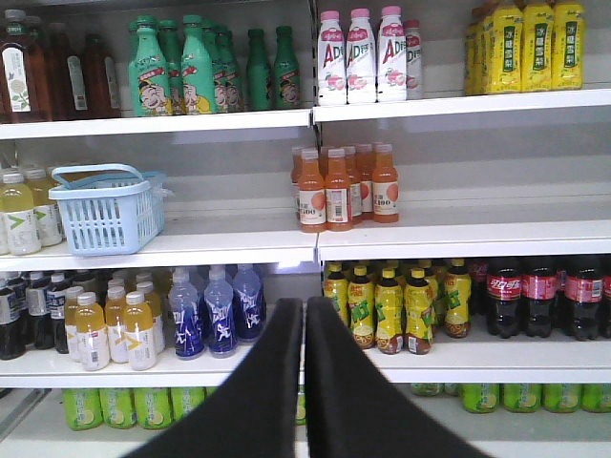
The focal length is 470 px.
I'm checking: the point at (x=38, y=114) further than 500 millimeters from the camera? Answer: Yes
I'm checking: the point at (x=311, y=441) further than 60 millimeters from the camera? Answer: Yes
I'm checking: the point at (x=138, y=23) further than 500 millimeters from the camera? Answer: Yes
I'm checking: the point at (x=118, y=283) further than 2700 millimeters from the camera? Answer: No
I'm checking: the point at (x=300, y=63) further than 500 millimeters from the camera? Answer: Yes
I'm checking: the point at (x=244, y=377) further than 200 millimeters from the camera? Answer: No
